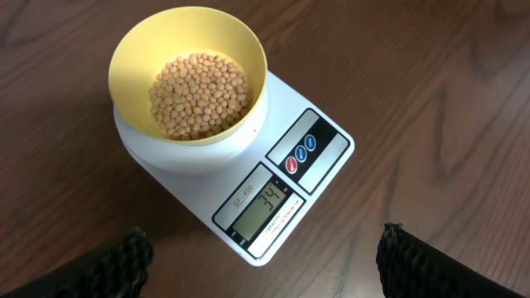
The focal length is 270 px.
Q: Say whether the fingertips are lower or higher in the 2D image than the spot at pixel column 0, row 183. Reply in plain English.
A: The fingertips are lower in the 2D image.
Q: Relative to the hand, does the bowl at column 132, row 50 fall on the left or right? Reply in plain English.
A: To bring the tool in line with the bowl at column 132, row 50, nudge it left.
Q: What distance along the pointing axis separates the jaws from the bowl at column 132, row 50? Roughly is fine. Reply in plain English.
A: Ignoring sideways offset, the bowl at column 132, row 50 is ahead of the fingertips along the gripper's axis by 6 inches.
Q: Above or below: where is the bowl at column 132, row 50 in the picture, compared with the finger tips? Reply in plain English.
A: The bowl at column 132, row 50 appears above the finger tips in the picture.
